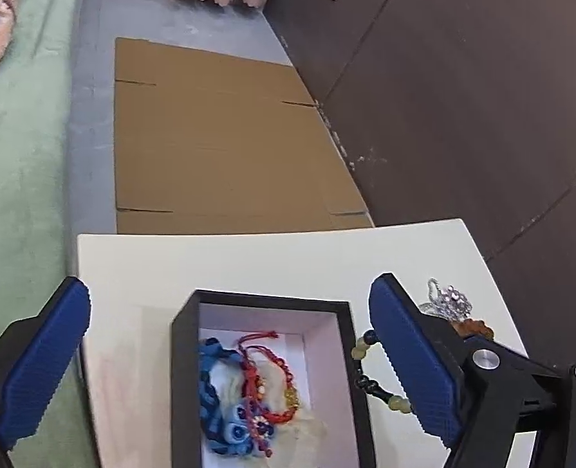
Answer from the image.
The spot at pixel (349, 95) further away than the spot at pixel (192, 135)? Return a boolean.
true
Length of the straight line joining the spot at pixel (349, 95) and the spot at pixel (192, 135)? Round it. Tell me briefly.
Approximately 21 inches.
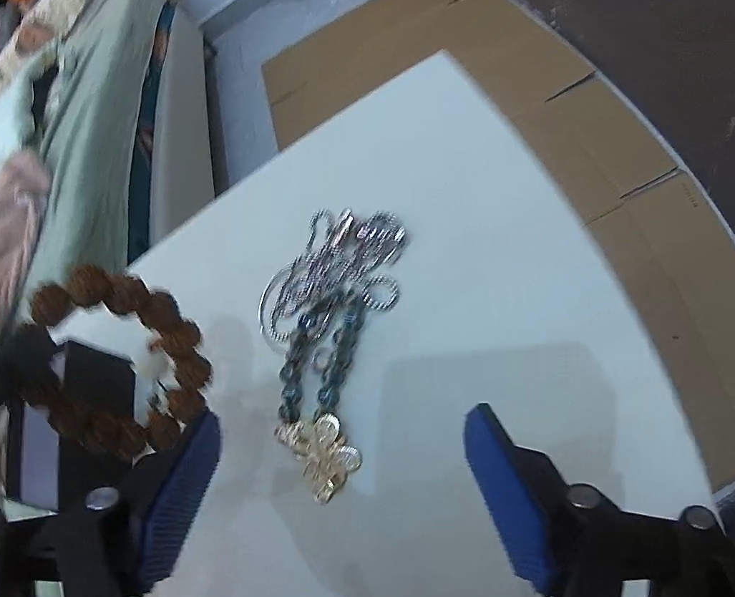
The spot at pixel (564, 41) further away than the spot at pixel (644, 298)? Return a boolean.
true
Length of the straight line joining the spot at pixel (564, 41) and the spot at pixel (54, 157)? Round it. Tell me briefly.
Approximately 40 inches.
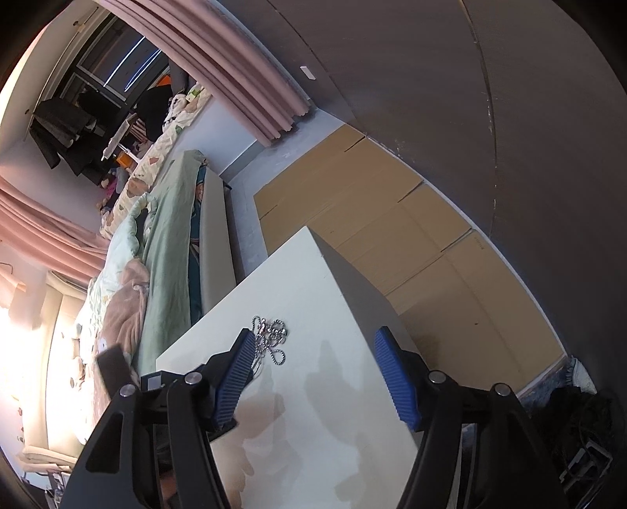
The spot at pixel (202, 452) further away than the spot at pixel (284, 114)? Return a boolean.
false
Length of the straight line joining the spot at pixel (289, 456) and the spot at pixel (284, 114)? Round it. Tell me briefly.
Approximately 65 inches.
